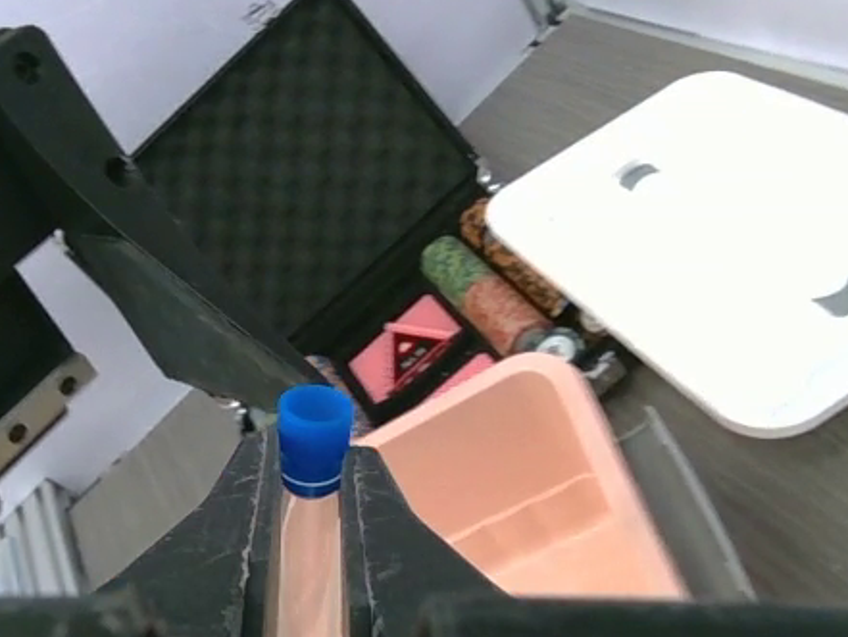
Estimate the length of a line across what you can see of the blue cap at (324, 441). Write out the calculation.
True span ≈ 1.1 cm
Edge pixels: (279, 441), (349, 441)
Span in the image = 349 − 279 = 70 px
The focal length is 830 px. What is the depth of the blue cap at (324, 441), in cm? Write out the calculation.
Depth = focal length × true span ÷ span in the image = 830 × 1.1 ÷ 70 = 13.0 cm
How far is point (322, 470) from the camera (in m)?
0.124
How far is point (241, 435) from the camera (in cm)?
73.4
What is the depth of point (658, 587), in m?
0.321
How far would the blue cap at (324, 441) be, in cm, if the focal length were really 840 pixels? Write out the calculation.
Depth = focal length × true span ÷ span in the image = 840 × 1.1 ÷ 70 = 13.2 cm
